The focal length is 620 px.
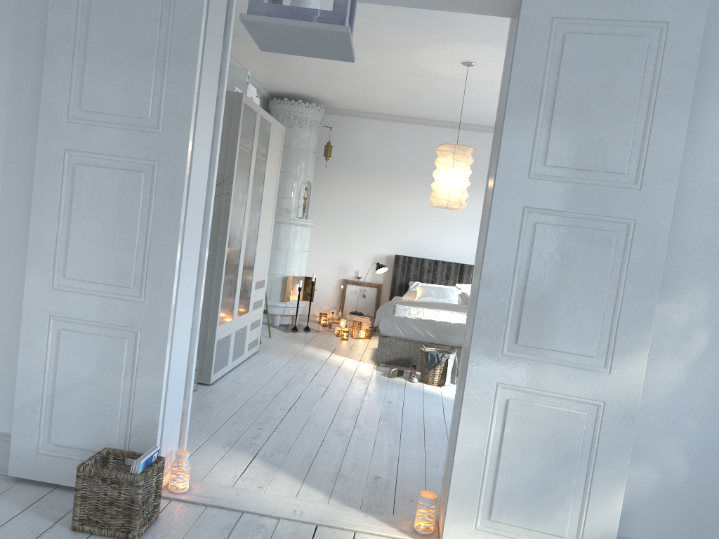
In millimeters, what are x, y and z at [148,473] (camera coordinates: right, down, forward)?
(-830, 757, 2448)

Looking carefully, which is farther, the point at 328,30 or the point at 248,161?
the point at 248,161

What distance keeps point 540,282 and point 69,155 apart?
2.03 meters

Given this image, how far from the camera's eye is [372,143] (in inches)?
320

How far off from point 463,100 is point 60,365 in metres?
5.15

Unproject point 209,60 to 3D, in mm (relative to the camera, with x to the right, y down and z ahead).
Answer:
(-655, -966, 2721)

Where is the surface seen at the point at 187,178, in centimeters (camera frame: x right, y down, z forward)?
(-73, -43, 263)

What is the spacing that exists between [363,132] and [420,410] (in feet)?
14.7

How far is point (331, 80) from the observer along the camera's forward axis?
6541 mm

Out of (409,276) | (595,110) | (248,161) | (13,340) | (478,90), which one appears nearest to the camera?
(595,110)

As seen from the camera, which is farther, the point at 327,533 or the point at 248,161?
the point at 248,161

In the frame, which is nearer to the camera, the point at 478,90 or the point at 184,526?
the point at 184,526

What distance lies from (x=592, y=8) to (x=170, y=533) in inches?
104

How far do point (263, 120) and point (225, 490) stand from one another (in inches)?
141

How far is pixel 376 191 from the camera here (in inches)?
322

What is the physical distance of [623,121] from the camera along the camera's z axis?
2369mm

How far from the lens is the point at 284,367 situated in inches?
220

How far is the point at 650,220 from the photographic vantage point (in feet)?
7.75

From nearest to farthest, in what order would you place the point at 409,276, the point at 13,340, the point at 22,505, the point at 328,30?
the point at 328,30 < the point at 22,505 < the point at 13,340 < the point at 409,276

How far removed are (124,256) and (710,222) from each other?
242 cm

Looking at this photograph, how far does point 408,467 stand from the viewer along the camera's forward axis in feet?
11.7

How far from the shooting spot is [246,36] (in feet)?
17.5

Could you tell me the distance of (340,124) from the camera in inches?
321
